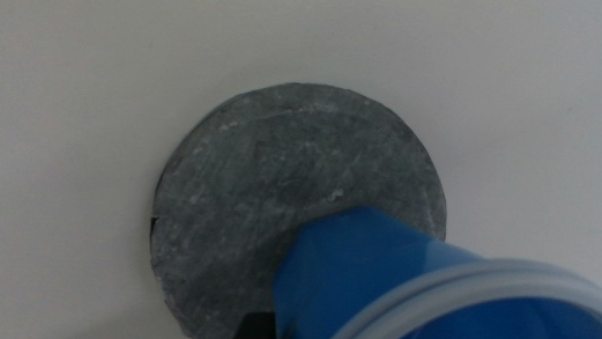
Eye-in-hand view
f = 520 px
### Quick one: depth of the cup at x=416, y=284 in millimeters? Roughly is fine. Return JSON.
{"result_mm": 148}

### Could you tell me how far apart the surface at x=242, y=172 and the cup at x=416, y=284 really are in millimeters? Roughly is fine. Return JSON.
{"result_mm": 58}

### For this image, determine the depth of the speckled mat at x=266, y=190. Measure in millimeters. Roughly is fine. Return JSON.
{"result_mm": 138}

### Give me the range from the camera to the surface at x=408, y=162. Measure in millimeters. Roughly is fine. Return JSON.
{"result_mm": 144}

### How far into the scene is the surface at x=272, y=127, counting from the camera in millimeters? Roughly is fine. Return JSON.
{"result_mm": 135}

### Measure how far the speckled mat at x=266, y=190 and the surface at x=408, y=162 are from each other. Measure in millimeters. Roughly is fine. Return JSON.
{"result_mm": 40}

